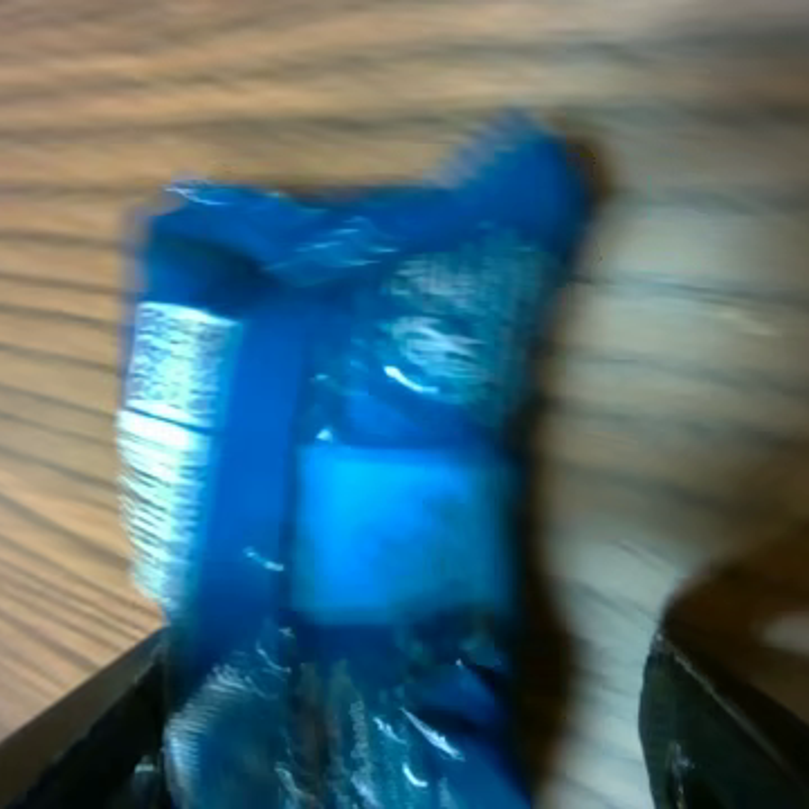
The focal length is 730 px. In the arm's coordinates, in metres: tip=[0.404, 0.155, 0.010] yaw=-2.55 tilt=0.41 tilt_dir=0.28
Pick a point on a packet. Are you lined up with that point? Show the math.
Packet: at (340, 311)
Going straight down, the gripper lands at: (414, 668)
Error right in the picture: about -0.010 m
Error up in the picture: about 0.046 m
Picture right, in the arm's axes = (cos(yaw), sin(yaw)) = (cos(-2.55), sin(-2.55)) = (-0.830, -0.558)
Picture up, in the arm's axes = (-sin(yaw), cos(yaw)) = (0.558, -0.830)
Move = error right * picture right + error up * picture up = -0.010 * (-0.830, -0.558) + 0.046 * (0.558, -0.830) = (0.034, -0.033) m
Target = tip + move = (0.404, 0.155) + (0.034, -0.033) = (0.438, 0.122) m
Length of the move = sqrt(0.034^2 + (-0.033)^2) = 0.047 m
Lined up (within 0.02 m)? 0.047 >= 0.02, so no
